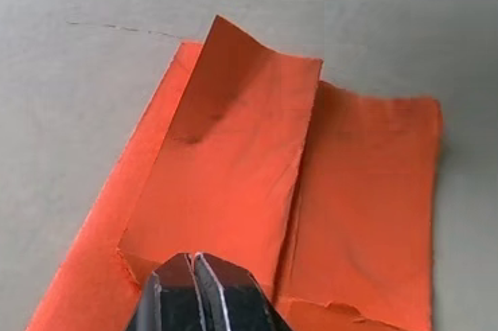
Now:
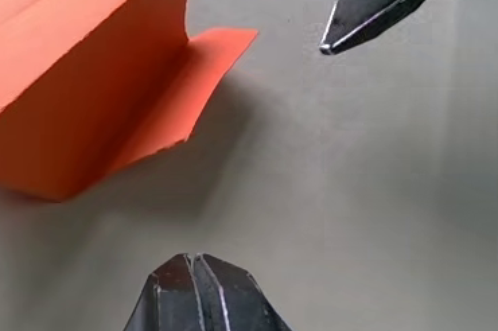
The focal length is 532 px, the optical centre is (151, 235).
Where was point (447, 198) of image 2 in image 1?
out of view
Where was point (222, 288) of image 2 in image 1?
on the gripper
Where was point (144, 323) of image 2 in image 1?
on the gripper
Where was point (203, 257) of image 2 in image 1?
on the gripper
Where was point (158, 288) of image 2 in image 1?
on the gripper
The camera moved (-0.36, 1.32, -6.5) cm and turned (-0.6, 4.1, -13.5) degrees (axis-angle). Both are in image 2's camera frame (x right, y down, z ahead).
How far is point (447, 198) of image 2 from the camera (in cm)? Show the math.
In image 1: out of view, so can't triangulate
Depth ~ 21.7 cm
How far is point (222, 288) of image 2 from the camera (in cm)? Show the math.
In image 1: it moves with the camera, so can't triangulate
Depth ~ 7.5 cm
